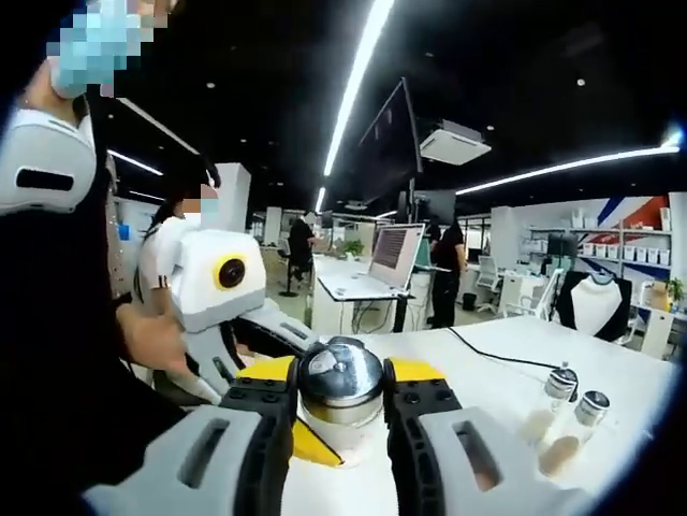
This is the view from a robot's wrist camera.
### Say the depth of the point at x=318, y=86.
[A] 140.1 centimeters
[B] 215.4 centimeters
B

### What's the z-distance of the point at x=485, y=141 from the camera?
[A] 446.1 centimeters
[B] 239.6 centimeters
B

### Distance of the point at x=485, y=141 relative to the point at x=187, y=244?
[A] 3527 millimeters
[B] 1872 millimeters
A

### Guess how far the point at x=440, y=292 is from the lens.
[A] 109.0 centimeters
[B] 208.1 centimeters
B

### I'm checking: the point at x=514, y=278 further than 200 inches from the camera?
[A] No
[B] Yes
A

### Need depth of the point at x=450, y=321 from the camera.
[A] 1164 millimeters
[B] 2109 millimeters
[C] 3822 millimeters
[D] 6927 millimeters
B

